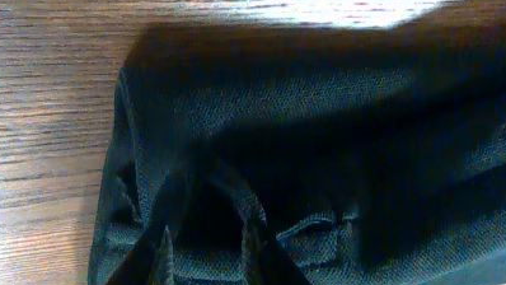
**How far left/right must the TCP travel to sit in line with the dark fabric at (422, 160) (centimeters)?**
Right 6.9 centimetres

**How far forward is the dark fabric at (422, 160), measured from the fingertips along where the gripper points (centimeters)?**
4.0 centimetres

